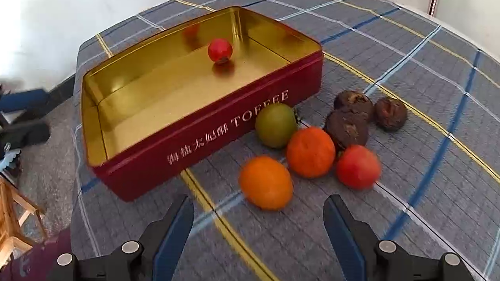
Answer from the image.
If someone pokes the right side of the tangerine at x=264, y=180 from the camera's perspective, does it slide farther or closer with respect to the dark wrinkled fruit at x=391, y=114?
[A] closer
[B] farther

[B]

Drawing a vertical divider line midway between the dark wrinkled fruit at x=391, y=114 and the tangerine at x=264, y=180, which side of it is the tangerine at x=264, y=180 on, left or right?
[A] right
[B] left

[B]

